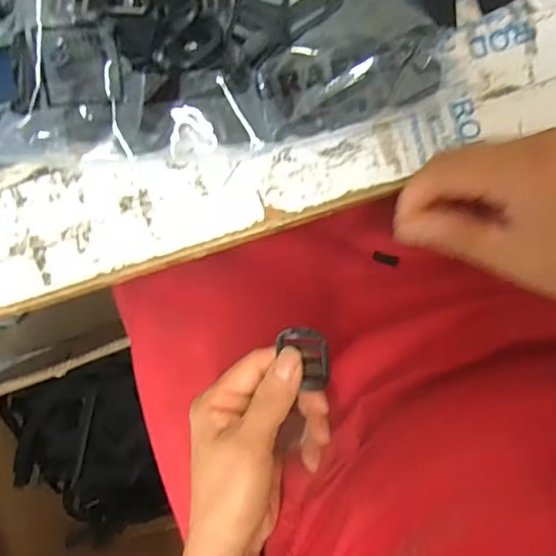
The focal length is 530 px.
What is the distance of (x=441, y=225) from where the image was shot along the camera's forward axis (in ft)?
0.88

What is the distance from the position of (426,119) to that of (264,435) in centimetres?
21.5

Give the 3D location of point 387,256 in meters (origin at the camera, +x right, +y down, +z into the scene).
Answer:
(0.095, -0.018, 0.454)

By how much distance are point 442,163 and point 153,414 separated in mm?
293

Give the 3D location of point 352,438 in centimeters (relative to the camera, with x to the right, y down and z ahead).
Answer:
(4.9, 10.6, 34.5)

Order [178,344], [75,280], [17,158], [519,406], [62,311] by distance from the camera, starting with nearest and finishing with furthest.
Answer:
[519,406] → [17,158] → [75,280] → [178,344] → [62,311]

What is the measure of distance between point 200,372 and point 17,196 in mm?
174

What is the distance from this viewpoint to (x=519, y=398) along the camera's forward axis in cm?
28.9

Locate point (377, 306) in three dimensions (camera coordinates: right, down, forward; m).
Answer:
(0.084, 0.025, 0.444)

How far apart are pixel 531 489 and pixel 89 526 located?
0.95 m

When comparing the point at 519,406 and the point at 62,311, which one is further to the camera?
the point at 62,311

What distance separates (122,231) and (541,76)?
0.28 metres

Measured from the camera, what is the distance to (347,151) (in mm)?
339

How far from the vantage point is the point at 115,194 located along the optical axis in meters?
0.36

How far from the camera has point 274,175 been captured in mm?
344

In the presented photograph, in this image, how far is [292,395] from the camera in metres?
0.30

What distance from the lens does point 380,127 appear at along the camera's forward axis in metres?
0.34

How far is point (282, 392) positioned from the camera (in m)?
0.30

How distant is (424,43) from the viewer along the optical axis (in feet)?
0.99

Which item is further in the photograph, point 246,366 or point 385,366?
point 385,366

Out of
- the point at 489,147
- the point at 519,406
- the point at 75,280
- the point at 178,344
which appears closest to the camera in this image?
the point at 489,147

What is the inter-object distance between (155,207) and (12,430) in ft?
2.61

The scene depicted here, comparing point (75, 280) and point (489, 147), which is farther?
point (75, 280)
